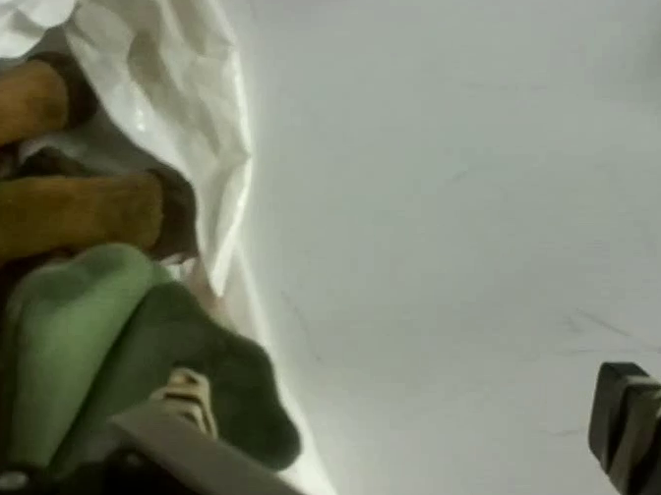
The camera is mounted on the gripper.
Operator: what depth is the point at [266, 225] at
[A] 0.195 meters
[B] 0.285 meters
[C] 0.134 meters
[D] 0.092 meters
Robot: [B]
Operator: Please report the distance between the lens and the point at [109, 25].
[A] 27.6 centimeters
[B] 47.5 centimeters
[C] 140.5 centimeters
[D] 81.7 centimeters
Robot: [A]
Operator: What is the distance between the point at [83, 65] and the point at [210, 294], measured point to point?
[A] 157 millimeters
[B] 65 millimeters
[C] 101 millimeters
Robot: [C]
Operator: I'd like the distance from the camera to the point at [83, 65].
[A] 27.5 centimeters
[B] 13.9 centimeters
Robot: [A]
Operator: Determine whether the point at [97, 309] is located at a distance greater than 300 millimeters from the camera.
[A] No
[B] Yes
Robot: [A]
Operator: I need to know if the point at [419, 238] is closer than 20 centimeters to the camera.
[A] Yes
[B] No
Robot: [B]
